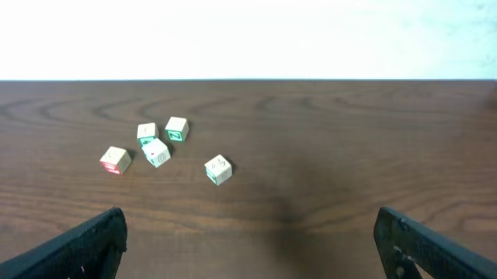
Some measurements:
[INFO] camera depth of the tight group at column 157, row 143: 415 mm
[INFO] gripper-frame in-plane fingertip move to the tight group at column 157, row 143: left: 149 mm / down: 109 mm
